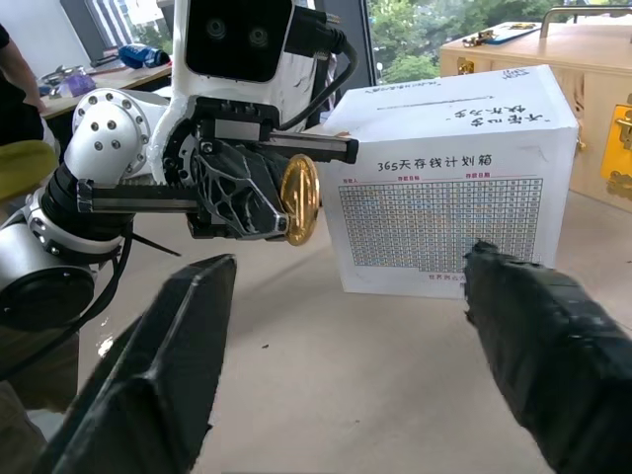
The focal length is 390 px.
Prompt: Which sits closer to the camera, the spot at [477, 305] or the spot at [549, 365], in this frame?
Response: That would be the spot at [549, 365].

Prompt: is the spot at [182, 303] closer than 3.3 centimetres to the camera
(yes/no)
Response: no

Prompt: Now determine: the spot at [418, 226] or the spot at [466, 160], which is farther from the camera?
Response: The spot at [418, 226] is the farther one.

